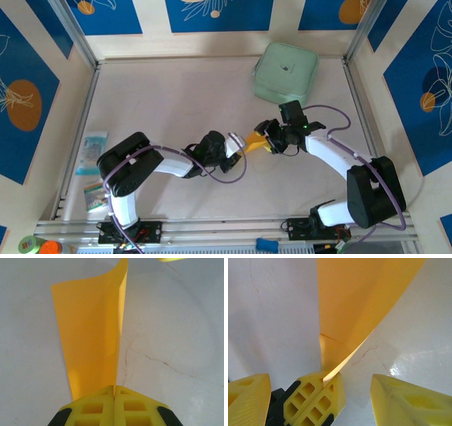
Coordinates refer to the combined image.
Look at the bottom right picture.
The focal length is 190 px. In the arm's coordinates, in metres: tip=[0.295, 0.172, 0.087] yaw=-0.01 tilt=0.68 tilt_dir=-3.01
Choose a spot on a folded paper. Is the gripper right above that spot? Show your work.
Folded paper: at (367, 274)
Where the gripper would land: (381, 320)
Gap right in the picture ≈ -0.017 m
Gap up in the picture ≈ 0.033 m
Picture right, in the arm's axes = (cos(yaw), sin(yaw)) = (cos(-0.01), sin(-0.01)) = (1.000, -0.010)
Picture up, in the arm's axes = (-sin(yaw), cos(yaw)) = (0.010, 1.000)
Move = gap right × picture right + gap up × picture up = -0.017 × (1.000, -0.010) + 0.033 × (0.010, 1.000) = (-0.017, 0.033) m
Target = tip + move = (0.295, 0.172) + (-0.017, 0.033) = (0.278, 0.205) m
Distance to move = √((-0.017)² + 0.033²) = 0.037 m
Lined up (within 0.02 m)? 0.037 ≥ 0.02, so no
